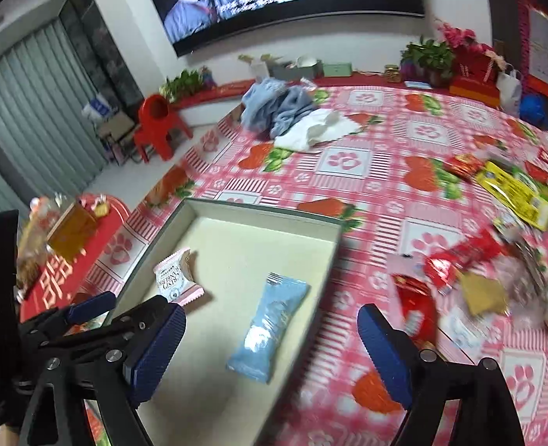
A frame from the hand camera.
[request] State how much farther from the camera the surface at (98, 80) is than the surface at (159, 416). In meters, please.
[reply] about 1.694 m
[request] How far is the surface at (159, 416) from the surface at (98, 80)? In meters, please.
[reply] about 3.159 m
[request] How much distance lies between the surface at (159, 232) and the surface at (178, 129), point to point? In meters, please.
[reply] about 2.104 m
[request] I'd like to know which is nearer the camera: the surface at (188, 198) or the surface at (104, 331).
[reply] the surface at (104, 331)
